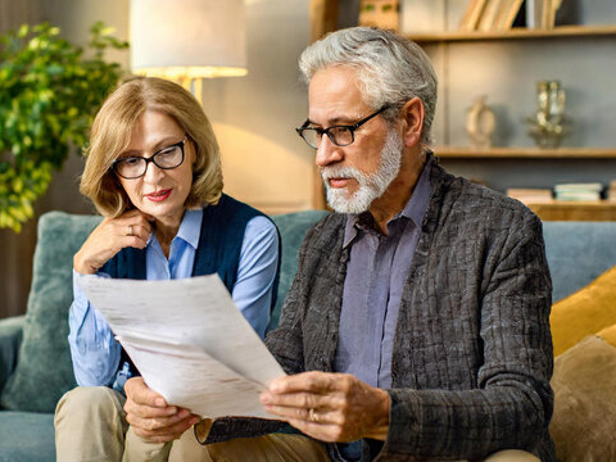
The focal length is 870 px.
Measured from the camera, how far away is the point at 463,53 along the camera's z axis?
13.6 feet

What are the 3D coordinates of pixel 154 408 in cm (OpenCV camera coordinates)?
(-22, 26, 126)

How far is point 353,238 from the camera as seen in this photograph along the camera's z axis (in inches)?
62.3

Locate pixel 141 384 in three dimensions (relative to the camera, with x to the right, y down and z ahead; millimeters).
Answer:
(-247, 228, 1292)

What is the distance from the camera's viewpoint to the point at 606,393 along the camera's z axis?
5.72 feet

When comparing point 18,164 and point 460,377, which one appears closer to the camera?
point 460,377

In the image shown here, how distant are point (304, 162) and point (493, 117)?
2.94 feet

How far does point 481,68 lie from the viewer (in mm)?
4127

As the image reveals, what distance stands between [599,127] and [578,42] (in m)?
0.40

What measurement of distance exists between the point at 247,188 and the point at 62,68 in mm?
1424

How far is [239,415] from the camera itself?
4.00 feet

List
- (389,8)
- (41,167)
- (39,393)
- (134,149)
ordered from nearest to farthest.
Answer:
(134,149) → (39,393) → (41,167) → (389,8)

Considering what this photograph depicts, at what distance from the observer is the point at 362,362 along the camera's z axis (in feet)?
4.97

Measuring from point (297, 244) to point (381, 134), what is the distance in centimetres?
74

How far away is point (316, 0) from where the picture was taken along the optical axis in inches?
153

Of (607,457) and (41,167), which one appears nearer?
(607,457)

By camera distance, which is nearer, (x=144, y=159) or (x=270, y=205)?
(x=144, y=159)

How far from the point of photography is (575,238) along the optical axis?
2.07 metres

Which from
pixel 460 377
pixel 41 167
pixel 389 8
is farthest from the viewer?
pixel 389 8

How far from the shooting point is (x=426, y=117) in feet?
5.05

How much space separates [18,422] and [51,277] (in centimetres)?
38

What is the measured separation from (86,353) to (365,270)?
1.84ft

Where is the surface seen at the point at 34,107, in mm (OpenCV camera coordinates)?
(-923, -417, 2921)
